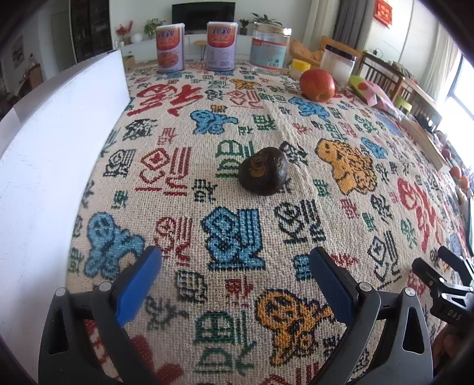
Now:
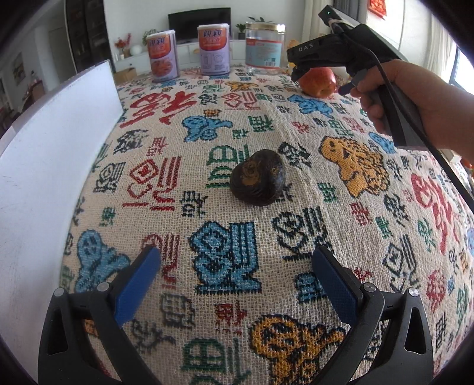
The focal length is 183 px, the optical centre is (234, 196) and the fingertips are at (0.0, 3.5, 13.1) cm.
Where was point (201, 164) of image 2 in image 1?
[210, 156]
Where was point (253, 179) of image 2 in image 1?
[260, 172]
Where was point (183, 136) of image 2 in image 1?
[192, 128]
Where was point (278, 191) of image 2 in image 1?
[280, 184]
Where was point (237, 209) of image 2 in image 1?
[244, 198]
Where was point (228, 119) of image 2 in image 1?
[234, 116]
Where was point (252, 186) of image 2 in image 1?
[259, 178]
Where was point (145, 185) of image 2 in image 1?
[157, 172]
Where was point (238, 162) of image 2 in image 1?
[244, 156]
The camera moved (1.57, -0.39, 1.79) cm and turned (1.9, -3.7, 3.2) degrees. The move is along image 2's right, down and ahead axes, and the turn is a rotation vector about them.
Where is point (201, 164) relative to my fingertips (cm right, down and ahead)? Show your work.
Same point in image 1: (210, 156)
Lens distortion: small
Without the rotation = (210, 156) rotated by (-1.9, 3.7, -3.2) degrees = (220, 164)
Shift in x = 220 - 201 = 19 px
Pixels from centre = 220 - 234 = -14 px
Depth = (focal length * move right - pixels from centre * move ahead) / shift = (183 * 1.57 - (-14) * 1.79) / 19 = (287.31 - (-25.06)) / 19 = 312.37 / 19 = 16.4 cm
Right of the camera = (x - centre x) * depth / focal length = (201 - 234) * 16.4 / 183 = -3.0 cm
Down from the camera = (y - centre y) * depth / focal length = (164 - 196) * 16.4 / 183 = -2.9 cm
Offset = (right, down, depth) - fingertips = (-3.0, -2.9, 16.4) - (0.0, 3.5, 13.1) = (-3.0, -6.4, 3.3) cm
Between the fingers? no
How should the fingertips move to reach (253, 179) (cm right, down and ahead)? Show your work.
Same point in image 1: (260, 172)
Lens distortion: small
Without the rotation = (260, 172) rotated by (-1.9, 3.7, -3.2) degrees = (271, 176)
Shift in x = 271 - 253 = 18 px
Pixels from centre = 271 - 234 = 37 px
Depth = (focal length * move right - pixels from centre * move ahead) / shift = (183 * 1.57 - 37 * 1.79) / 18 = (287.31 - 66.23) / 18 = 221.08 / 18 = 12.3 cm
Right of the camera = (x - centre x) * depth / focal length = (253 - 234) * 12.3 / 183 = 1.3 cm
Down from the camera = (y - centre y) * depth / focal length = (179 - 196) * 12.3 / 183 = -1.1 cm
Offset = (right, down, depth) - fingertips = (1.3, -1.1, 12.3) - (0.0, 3.5, 13.1) = (1.3, -4.6, -0.8) cm
Between the fingers? no
